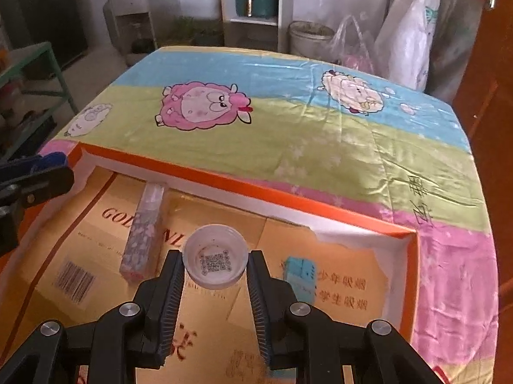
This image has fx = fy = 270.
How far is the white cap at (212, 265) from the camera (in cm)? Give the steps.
Real size ≈ 3.2 cm
Edges: (208, 289), (221, 224)
Size in pixels = √((221 − 208)² + (289 − 224)²) = 66 px
Distance = focal length × real size ÷ size in pixels = 270 × 3.2 ÷ 66 = 13.1 cm
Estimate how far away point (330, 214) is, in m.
0.172
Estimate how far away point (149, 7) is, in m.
1.389
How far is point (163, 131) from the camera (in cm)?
28.4
